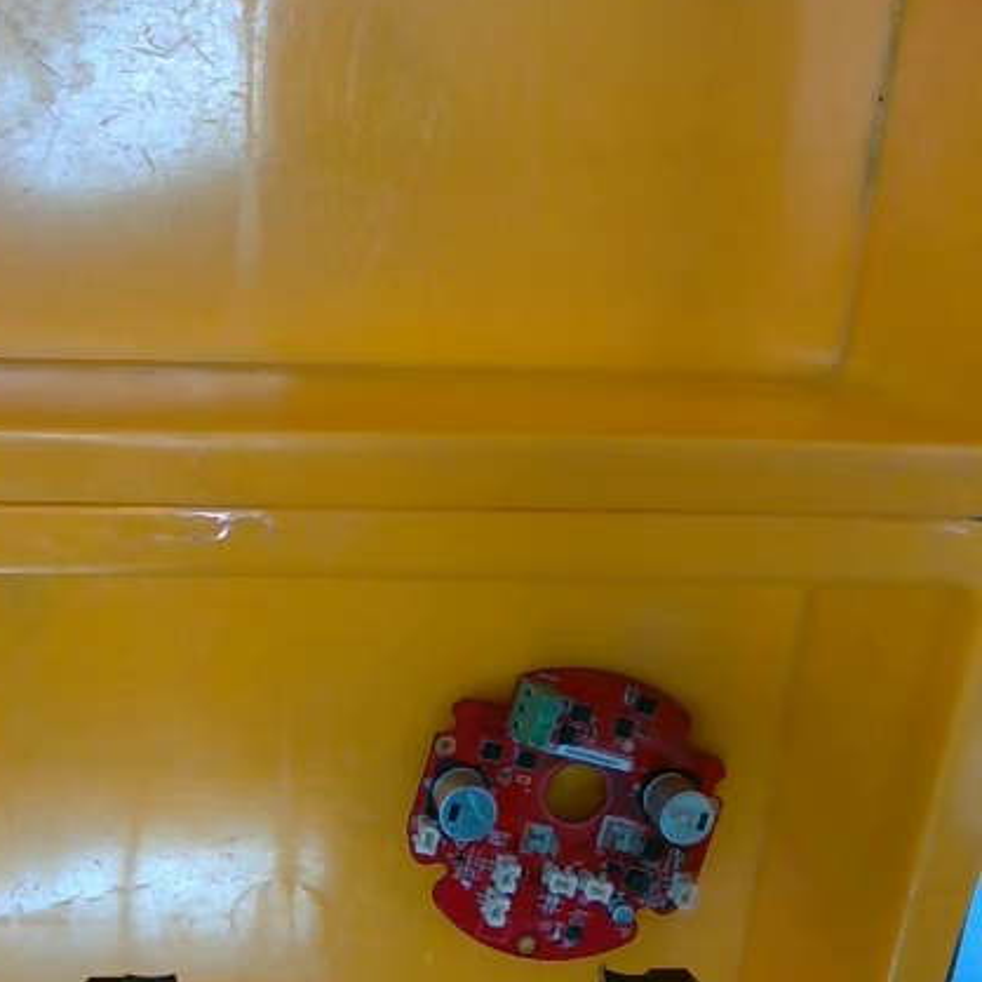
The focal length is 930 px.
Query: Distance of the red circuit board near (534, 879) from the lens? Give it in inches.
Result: Around 10.7 inches.
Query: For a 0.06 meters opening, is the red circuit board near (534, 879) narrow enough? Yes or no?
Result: No.
